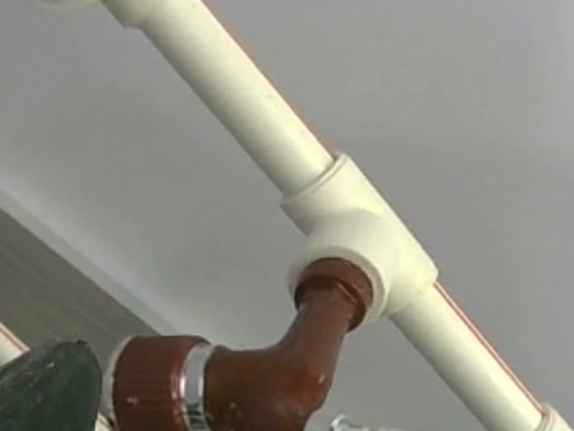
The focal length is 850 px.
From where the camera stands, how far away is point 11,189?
783 millimetres

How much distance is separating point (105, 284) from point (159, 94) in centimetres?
19.4

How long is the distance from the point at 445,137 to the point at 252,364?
50.9 centimetres

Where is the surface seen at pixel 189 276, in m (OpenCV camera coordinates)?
(-0.093, 0.060, 0.837)

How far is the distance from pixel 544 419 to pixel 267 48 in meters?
0.43

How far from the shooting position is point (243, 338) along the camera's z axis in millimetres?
876

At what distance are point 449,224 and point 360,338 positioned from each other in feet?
0.54

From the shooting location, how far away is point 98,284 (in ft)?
2.64

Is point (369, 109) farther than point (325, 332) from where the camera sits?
Yes

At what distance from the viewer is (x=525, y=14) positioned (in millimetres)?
663

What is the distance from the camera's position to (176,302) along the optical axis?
0.85m

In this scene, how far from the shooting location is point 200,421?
0.826 ft

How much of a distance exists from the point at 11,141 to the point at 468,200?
1.335 ft

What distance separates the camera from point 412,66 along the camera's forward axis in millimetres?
696

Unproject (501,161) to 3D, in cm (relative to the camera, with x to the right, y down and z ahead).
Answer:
(18.8, -4.7, 73.6)

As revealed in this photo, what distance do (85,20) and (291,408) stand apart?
535 mm

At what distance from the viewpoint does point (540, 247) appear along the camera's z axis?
781 millimetres

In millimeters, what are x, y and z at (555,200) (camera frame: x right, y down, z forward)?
(242, -14, 751)

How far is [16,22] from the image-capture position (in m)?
0.71
